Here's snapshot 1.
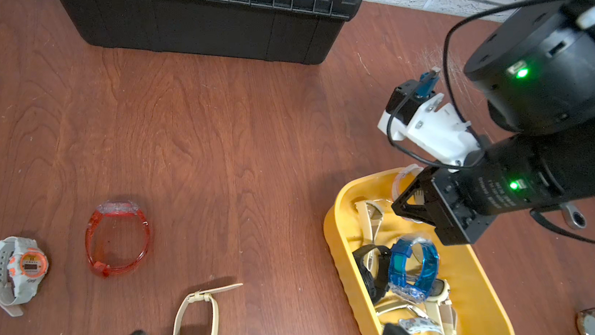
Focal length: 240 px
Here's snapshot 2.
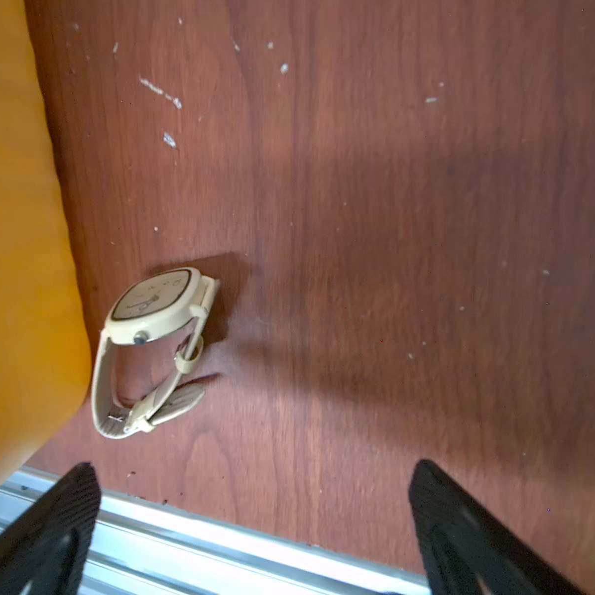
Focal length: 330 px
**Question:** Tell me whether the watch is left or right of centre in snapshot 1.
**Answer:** left

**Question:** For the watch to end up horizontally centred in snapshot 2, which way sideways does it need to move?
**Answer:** right

